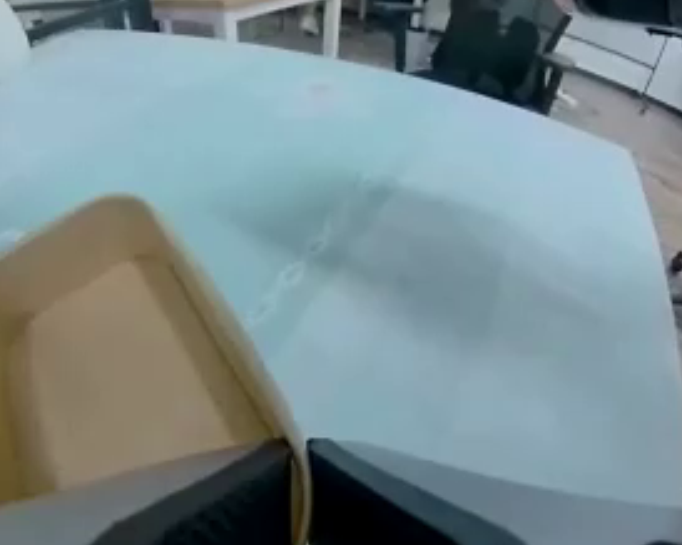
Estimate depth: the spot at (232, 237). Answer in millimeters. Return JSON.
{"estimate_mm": 223}
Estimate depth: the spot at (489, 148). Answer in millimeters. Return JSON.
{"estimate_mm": 338}
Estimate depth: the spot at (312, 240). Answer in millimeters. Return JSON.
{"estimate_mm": 228}
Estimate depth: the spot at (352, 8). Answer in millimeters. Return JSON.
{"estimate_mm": 3811}
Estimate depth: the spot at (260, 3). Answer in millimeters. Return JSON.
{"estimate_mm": 992}
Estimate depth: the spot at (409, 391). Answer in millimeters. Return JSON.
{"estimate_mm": 168}
